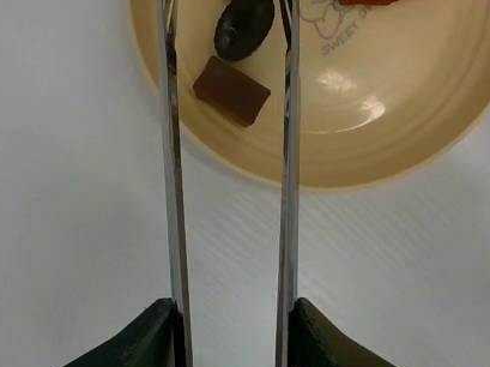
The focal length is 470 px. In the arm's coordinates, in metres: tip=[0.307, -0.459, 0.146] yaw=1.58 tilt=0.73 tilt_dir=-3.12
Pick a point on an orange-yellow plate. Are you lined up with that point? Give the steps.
Orange-yellow plate: pixel (440, 140)
Where the gripper would land if lowered straight down: (238, 252)
Error right in the picture: about 0.105 m
Error up in the picture: about 0.061 m
Picture right, in the arm's axes = (cos(yaw), sin(yaw)) = (cos(1.58), sin(1.58)) = (-0.009, 1.000)
Picture up, in the arm's axes = (-sin(yaw), cos(yaw)) = (-1.000, -0.009)
Move = error right * picture right + error up * picture up = 0.105 * (-0.009, 1.000) + 0.061 * (-1.000, -0.009) = (-0.062, 0.104) m
Target = tip + move = (0.307, -0.459) + (-0.062, 0.104) = (0.245, -0.355) m
Length of the move = sqrt((-0.062)^2 + 0.104^2) = 0.121 m
Lined up (within 0.02 m)? 0.121 >= 0.02, so no
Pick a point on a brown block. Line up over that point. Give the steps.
Brown block: pixel (230, 90)
Where the gripper would land if lowered straight down: (238, 252)
Error right in the picture: about -0.003 m
Error up in the picture: about 0.088 m
Picture right, in the arm's axes = (cos(yaw), sin(yaw)) = (cos(1.58), sin(1.58)) = (-0.009, 1.000)
Picture up, in the arm's axes = (-sin(yaw), cos(yaw)) = (-1.000, -0.009)
Move = error right * picture right + error up * picture up = -0.003 * (-0.009, 1.000) + 0.088 * (-1.000, -0.009) = (-0.088, -0.004) m
Target = tip + move = (0.307, -0.459) + (-0.088, -0.004) = (0.219, -0.463) m
Length of the move = sqrt((-0.088)^2 + (-0.004)^2) = 0.088 m
Lined up to begin with (within 0.02 m)? 0.088 >= 0.02, so no
